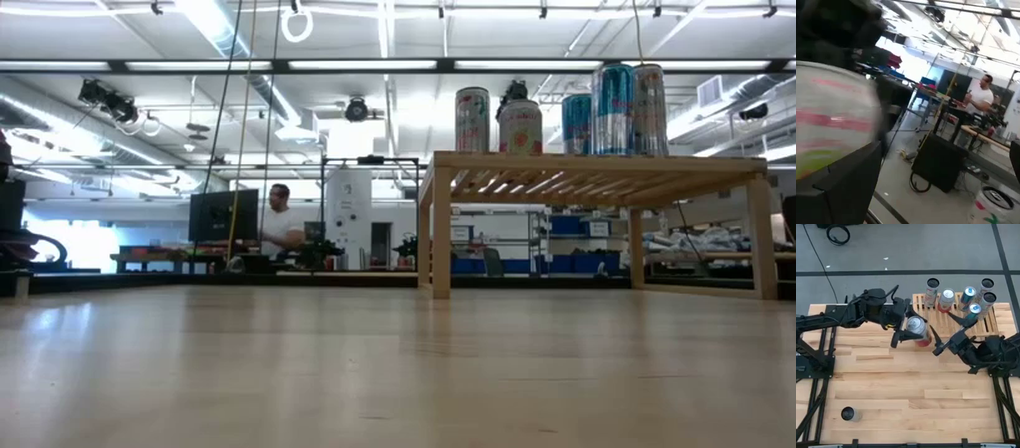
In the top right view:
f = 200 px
In the hand cam, gripper up or down to aim squarely at the can at pixel [819, 125]?
=> up
The can at pixel [819, 125], left or right of the fingertips, and how much, in cm? Use signs: + is right.
=> -6.8
Checking: how far is the can at pixel [819, 125] from my camera right now, in cm?
=> 10.4
